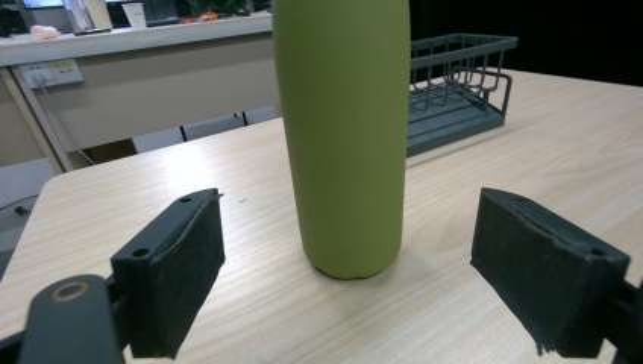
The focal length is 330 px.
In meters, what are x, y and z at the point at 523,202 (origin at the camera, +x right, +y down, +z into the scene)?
(0.053, 0.005, 0.086)

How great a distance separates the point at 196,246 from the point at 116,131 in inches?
62.34

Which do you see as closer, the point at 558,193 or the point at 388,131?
the point at 388,131

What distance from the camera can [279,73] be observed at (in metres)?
0.168

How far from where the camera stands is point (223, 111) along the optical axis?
1.588 metres

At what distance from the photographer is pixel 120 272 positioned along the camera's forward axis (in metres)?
0.064

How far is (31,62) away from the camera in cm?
116.0

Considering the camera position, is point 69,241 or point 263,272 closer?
point 263,272

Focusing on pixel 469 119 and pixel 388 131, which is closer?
pixel 388 131

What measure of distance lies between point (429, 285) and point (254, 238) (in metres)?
0.141

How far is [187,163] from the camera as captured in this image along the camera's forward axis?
0.417m

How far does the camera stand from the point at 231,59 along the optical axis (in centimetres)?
149.3

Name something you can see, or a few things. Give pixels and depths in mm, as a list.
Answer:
- bottle (345, 137): 169 mm

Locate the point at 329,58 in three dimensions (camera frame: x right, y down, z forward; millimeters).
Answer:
(4, -56, 149)

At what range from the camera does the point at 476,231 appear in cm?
9.8

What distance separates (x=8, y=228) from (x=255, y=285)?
185.1 cm

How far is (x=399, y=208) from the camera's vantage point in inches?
8.28

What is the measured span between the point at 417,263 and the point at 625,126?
37.2 centimetres
